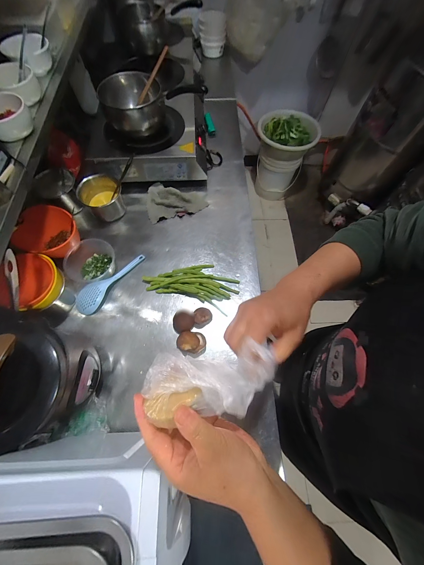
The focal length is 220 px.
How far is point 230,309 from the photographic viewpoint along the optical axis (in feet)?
2.13

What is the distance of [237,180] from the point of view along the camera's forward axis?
89.3cm

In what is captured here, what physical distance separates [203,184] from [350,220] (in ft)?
4.23

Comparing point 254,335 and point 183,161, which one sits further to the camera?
point 183,161

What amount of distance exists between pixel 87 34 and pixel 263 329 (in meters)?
1.65

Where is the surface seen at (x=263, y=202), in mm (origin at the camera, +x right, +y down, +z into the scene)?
(411, -645, 1791)

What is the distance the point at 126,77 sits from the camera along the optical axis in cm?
70.1

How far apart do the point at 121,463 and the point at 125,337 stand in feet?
1.16

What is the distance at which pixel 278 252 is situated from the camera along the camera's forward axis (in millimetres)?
1692

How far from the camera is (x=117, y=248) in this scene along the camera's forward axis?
0.73m

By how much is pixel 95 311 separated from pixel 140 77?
0.75 metres

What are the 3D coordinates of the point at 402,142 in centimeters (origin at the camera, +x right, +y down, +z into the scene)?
(105.5, -77.8, 124.0)

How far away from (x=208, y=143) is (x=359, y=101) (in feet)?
4.45

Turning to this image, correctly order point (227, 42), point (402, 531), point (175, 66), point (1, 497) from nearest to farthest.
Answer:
1. point (402, 531)
2. point (1, 497)
3. point (175, 66)
4. point (227, 42)

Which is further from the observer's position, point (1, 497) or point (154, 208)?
point (154, 208)

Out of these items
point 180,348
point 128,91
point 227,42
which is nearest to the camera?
point 180,348

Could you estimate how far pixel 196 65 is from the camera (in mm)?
1108

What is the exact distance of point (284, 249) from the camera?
1.70m

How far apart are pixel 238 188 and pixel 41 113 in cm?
61.2

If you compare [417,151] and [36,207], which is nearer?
[36,207]

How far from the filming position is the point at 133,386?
582 millimetres

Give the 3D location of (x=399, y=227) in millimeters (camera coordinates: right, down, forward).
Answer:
(273, -80, 324)

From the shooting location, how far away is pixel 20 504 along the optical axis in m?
0.28
